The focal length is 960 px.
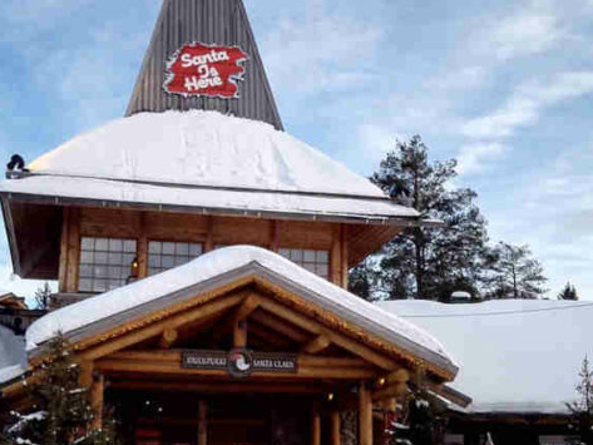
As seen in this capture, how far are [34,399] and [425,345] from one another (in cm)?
610

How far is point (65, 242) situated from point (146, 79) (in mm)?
6003

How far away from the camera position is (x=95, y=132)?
75.3 feet

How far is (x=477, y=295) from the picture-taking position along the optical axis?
41056mm

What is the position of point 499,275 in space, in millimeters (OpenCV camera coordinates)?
(9366, 2429, 44347)

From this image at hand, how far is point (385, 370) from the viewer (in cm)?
1618

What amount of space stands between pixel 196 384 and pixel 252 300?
3021 millimetres

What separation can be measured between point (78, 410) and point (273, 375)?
3468mm

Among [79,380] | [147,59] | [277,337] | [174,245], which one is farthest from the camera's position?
[147,59]

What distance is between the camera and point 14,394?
15236 mm

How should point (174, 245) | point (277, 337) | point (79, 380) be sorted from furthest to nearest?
point (174, 245) → point (277, 337) → point (79, 380)

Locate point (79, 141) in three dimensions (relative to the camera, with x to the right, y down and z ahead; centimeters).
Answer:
(-508, -191, 2241)

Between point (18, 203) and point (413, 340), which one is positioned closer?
point (413, 340)

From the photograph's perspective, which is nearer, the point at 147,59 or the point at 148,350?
the point at 148,350

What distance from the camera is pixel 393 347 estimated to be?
15.4 metres

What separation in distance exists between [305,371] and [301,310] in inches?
45.1

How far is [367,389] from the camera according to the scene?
16763 mm

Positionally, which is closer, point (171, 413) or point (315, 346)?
point (315, 346)

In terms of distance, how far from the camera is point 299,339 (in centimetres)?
1656

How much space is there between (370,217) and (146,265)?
4968 millimetres

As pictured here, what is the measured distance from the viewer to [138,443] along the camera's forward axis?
1970 cm

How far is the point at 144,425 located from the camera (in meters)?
19.8

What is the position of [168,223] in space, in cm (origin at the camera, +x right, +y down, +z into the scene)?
(-278, 3, 2081)
